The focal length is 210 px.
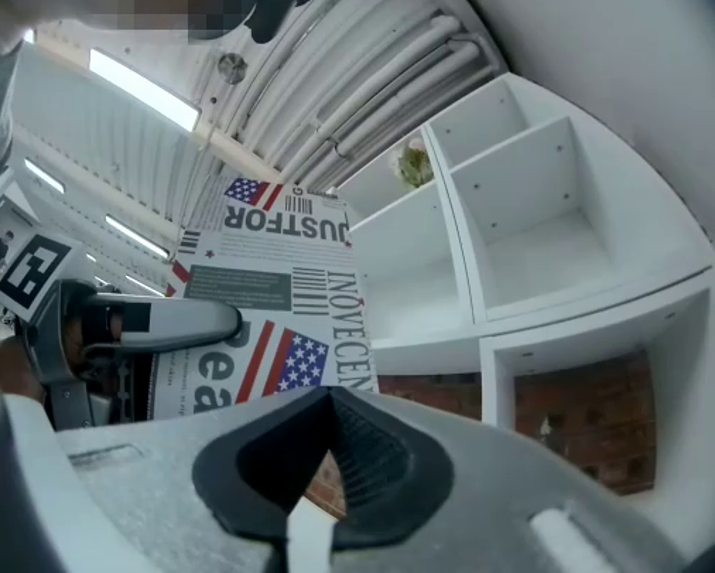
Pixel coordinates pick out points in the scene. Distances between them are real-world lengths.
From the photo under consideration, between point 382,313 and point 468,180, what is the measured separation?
45.6 centimetres

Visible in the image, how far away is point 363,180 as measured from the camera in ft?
2.546

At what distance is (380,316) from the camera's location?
2.287 feet

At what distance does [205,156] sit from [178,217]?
4.836 ft

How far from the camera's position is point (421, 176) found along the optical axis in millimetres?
589

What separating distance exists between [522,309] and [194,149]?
8.971ft

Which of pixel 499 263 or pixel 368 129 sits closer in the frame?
pixel 499 263

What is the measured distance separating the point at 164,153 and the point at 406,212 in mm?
2829

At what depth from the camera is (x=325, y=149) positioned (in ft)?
4.442

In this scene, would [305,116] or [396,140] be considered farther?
[305,116]

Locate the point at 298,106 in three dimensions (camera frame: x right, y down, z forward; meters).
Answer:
(-0.433, -1.430, 1.333)

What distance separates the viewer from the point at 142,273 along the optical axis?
12.051 feet

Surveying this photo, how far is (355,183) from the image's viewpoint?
792 millimetres

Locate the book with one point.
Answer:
(290, 278)

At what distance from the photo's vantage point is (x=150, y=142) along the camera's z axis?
1408 millimetres

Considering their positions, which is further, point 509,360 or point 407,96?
point 407,96

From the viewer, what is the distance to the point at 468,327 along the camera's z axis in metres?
0.255

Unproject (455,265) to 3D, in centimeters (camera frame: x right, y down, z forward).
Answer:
(14.7, -3.1, 30.8)
